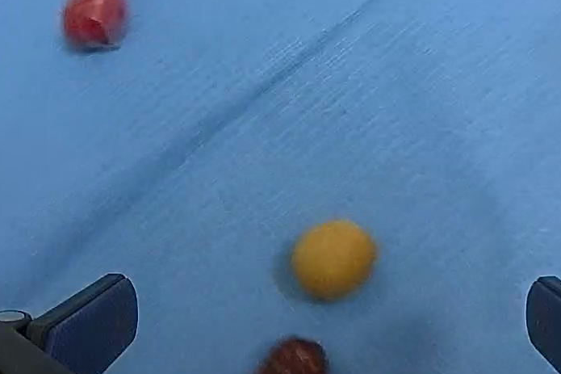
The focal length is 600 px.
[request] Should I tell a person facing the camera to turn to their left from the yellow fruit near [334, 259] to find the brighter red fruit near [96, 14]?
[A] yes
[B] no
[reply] B
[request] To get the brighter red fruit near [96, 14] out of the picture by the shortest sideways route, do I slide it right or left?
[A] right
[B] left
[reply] B
